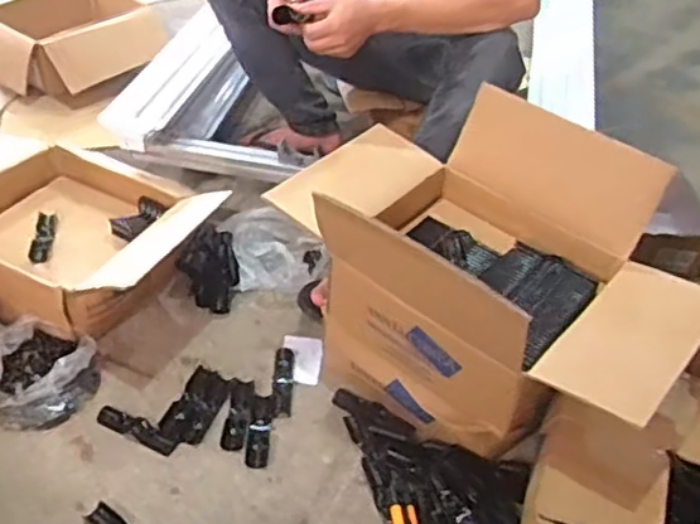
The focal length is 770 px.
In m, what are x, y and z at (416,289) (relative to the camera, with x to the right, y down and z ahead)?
(0.080, 0.033, 0.927)

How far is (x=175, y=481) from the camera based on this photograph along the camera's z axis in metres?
1.067

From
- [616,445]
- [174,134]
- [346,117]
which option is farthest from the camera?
[346,117]

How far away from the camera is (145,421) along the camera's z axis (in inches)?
43.72

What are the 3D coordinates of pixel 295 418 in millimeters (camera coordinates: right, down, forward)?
(-81, 234, 1144)

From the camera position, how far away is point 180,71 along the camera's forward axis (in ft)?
4.866

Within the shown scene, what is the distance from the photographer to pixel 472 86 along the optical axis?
1195 mm

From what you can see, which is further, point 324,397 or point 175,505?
point 324,397

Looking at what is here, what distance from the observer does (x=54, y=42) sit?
5.599 feet

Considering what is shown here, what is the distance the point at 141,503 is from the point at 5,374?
0.323 m

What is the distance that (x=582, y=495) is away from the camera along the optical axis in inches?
35.78

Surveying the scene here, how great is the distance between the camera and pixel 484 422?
3.266 feet

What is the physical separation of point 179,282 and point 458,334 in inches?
22.97

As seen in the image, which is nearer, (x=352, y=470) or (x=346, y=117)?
(x=352, y=470)

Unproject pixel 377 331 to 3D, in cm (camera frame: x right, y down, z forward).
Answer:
(3.8, 9.5, 104.9)

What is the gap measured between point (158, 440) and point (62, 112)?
969mm

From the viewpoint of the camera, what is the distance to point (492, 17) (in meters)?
1.198

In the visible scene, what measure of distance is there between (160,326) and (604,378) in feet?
2.345

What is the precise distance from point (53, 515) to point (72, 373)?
0.208m

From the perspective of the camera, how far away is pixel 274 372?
120.4 centimetres

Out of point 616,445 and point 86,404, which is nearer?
point 616,445

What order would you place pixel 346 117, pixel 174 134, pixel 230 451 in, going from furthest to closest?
pixel 346 117, pixel 174 134, pixel 230 451

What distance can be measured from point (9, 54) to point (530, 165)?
4.115 ft
